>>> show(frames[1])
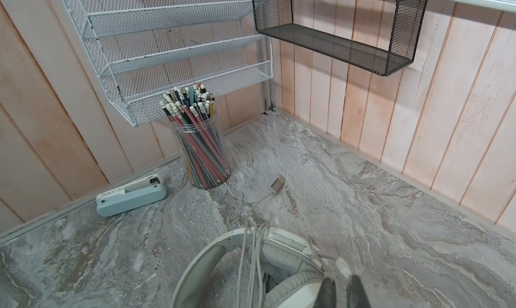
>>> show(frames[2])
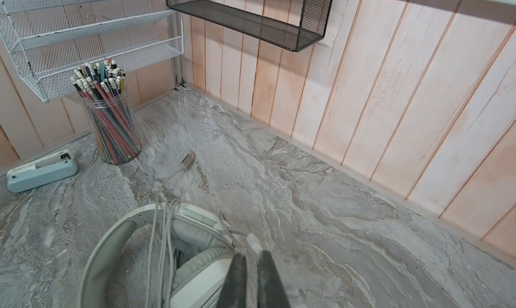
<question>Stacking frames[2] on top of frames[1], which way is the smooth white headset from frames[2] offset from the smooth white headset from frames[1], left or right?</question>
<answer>Left</answer>
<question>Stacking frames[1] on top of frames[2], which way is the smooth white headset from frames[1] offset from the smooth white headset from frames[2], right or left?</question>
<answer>Right</answer>
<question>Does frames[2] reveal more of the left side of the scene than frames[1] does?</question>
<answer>No</answer>
